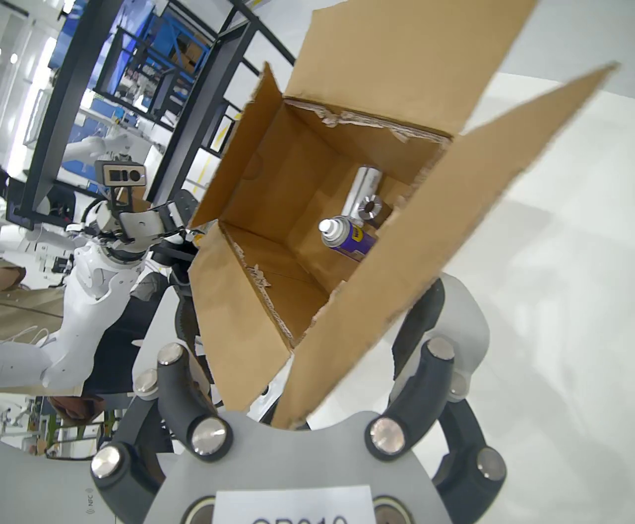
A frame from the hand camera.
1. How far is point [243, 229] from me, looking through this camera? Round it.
47 cm
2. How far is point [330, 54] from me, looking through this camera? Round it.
29 cm
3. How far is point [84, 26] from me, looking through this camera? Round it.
49 cm
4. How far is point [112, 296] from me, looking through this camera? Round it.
45 cm
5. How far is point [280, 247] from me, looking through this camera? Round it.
50 cm
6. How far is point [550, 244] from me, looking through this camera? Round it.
24 cm
